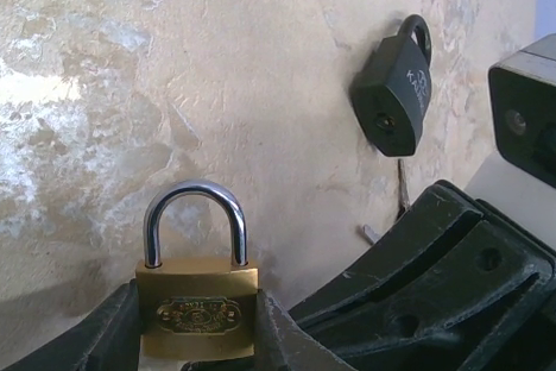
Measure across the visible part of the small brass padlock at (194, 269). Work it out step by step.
Actual span ≈ 3.6 cm
Opposite edges: (137, 269), (257, 269)
Span in pixels = 257 - 137 = 120 px
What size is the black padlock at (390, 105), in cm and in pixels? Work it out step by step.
Actual span ≈ 6.9 cm
Opposite edges: (390, 37), (390, 156)
Span in pixels = 156 - 37 = 119 px
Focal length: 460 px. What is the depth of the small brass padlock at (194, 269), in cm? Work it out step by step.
Depth = focal length * actual span / span in pixels = 460 * 3.6 / 120 = 13.8 cm
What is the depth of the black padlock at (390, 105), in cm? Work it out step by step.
Depth = focal length * actual span / span in pixels = 460 * 6.9 / 119 = 26.7 cm
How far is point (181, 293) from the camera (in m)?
0.139
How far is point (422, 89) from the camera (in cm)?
27.3
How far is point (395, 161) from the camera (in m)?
0.316
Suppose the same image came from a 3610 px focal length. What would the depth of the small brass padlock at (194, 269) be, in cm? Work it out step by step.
Depth = focal length * actual span / span in pixels = 3610 * 3.6 / 120 = 108.3 cm
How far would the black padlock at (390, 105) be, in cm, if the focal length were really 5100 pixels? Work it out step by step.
Depth = focal length * actual span / span in pixels = 5100 * 6.9 / 119 = 295.7 cm
